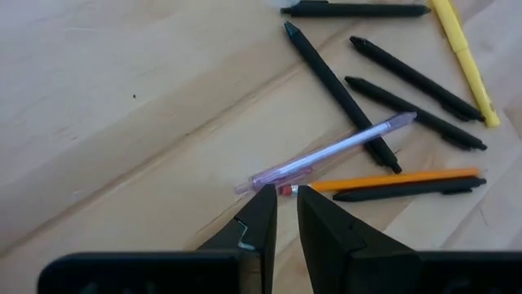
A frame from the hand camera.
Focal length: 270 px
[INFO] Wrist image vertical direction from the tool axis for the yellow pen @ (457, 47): Up
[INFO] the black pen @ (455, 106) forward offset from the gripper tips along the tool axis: 15.8 cm
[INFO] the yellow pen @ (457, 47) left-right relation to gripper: Right
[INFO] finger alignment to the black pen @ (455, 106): Right by 17.7 cm, then up by 0.8 cm
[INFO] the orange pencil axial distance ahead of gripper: 9.5 cm
